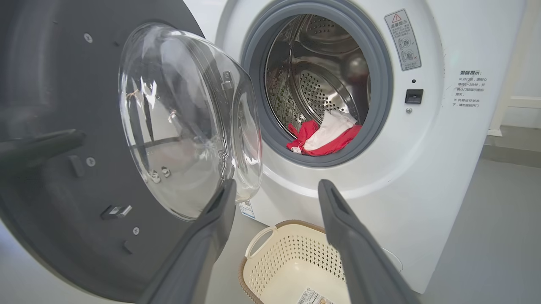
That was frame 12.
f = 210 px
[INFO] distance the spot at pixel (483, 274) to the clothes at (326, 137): 50.4 cm.
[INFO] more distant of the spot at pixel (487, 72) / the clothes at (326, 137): The clothes at (326, 137).
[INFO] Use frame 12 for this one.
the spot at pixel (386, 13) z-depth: 27.5 cm.
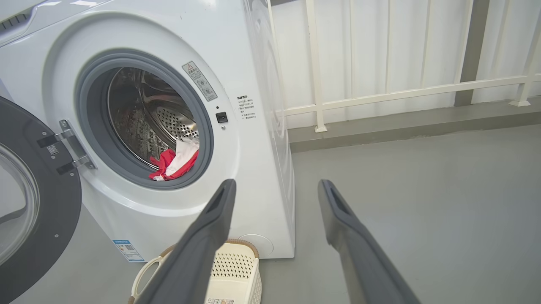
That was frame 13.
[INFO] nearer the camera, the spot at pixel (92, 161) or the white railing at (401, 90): The spot at pixel (92, 161).
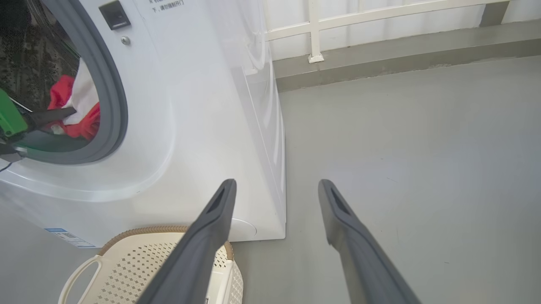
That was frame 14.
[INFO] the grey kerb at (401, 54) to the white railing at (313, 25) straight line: 39.0 cm.
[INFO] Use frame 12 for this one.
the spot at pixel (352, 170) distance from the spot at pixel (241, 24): 37.5 cm.
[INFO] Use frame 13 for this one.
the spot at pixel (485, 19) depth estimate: 89.3 cm.
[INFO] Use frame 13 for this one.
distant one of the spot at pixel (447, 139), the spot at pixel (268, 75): The spot at pixel (447, 139).
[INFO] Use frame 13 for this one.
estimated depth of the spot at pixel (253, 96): 39.0 cm.
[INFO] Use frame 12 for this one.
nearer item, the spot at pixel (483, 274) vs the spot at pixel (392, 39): The spot at pixel (392, 39).
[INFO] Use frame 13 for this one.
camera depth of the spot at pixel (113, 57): 39.6 cm.
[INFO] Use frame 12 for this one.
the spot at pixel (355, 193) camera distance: 42.7 cm.
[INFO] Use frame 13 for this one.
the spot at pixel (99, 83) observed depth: 45.2 cm.
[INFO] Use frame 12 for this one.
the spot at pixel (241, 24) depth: 41.8 cm.
